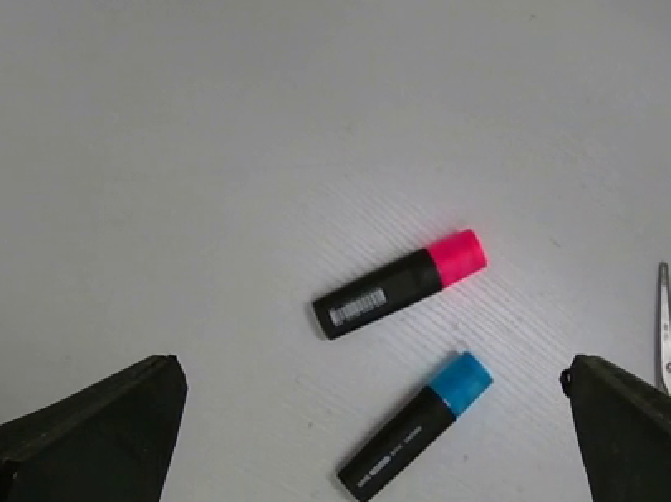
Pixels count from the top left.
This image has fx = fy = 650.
(1) Tell me how far it is between the surface at (562, 323) and the surface at (93, 60).
A. 30.9 cm
B. 50.3 cm
Solution: A. 30.9 cm
(2) Range to the surface at (113, 487)?
A. 11.7 cm
B. 17.5 cm
Solution: A. 11.7 cm
(3) Measure the surface at (246, 373) to the surface at (113, 487), straight line.
A. 11.6 cm
B. 5.6 cm
C. 23.9 cm
D. 49.2 cm
Solution: C. 23.9 cm
(4) How far apart are the surface at (153, 267) and the surface at (2, 285) in real space, point to point?
A. 13.7 cm
B. 7.0 cm
Solution: B. 7.0 cm
(5) Can you see whether the surface at (95, 494) or the surface at (93, 60) is farther from the camera?
A. the surface at (93, 60)
B. the surface at (95, 494)
Solution: A. the surface at (93, 60)
(6) Depth reading at the surface at (153, 267)?
A. 74.9 cm
B. 34.9 cm
C. 16.3 cm
D. 7.6 cm
Solution: B. 34.9 cm
